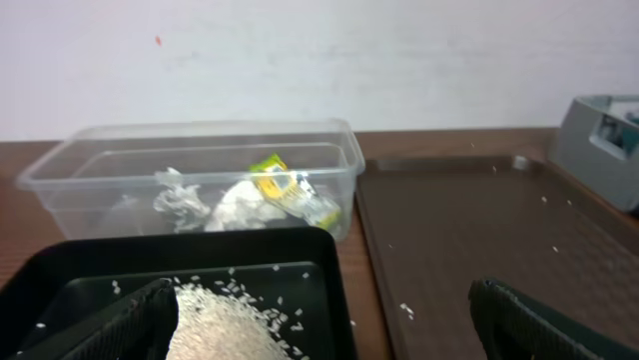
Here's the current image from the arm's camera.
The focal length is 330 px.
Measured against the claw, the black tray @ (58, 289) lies left.
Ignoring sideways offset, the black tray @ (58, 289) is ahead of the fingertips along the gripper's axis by 15.4 cm.
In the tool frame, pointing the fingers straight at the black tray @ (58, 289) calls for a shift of 24.7 cm left and 15.2 cm down.
